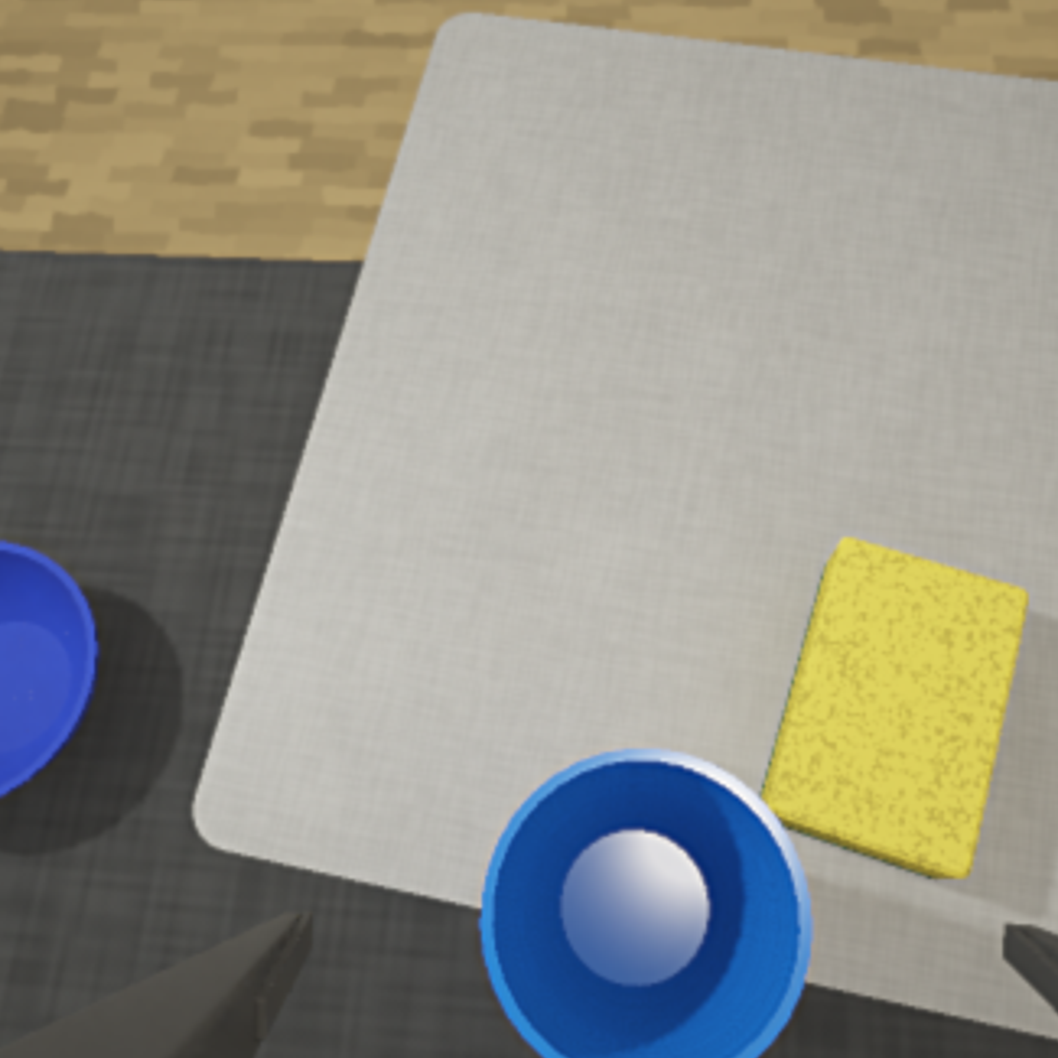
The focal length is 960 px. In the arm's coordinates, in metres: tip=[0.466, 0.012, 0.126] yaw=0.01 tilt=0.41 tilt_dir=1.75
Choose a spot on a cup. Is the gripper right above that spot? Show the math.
Cup: at (646, 922)
Where the gripper would land: (630, 907)
Offset right in the image ≈ 0.006 m
Offset up in the image ≈ -0.005 m
Image right, in the arm's axes = (cos(yaw), sin(yaw)) = (cos(0.01), sin(0.01)) = (1.000, 0.010)
Image up, in the arm's axes = (-sin(yaw), cos(yaw)) = (-0.010, 1.000)
Move = offset right × image right + offset up × image up = 0.006 × (1.000, 0.010) + (-0.005) × (-0.010, 1.000) = (0.006, -0.005) m
New position = tip + move = (0.466, 0.012) + (0.006, -0.005) = (0.472, 0.007) m
Length of the move = √(0.006² + (-0.005)²) = 0.008 m
Lined up (within 0.02 m)? 0.008 < 0.02, so yes
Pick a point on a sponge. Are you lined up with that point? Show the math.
Sponge: at (896, 708)
Where the gripper would land: (630, 907)
Offset right in the image ≈ 0.094 m
Offset up in the image ≈ 0.068 m
Image right, in the arm's axes = (cos(yaw), sin(yaw)) = (cos(0.01), sin(0.01)) = (1.000, 0.010)
Image up, in the arm's axes = (-sin(yaw), cos(yaw)) = (-0.010, 1.000)
Move = offset right × image right + offset up × image up = 0.094 × (1.000, 0.010) + 0.068 × (-0.010, 1.000) = (0.093, 0.069) m
New position = tip + move = (0.466, 0.012) + (0.093, 0.069) = (0.559, 0.081) m
Length of the move = √(0.093² + 0.069²) = 0.116 m
Lined up (within 0.02 m)? 0.116 ≥ 0.02, so no
